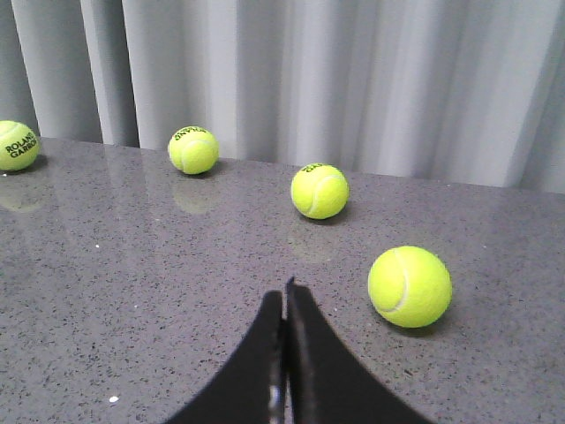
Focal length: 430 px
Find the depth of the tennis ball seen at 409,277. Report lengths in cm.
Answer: Roughly 34.6 centimetres
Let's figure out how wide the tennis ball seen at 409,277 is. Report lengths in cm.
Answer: Roughly 6.5 centimetres
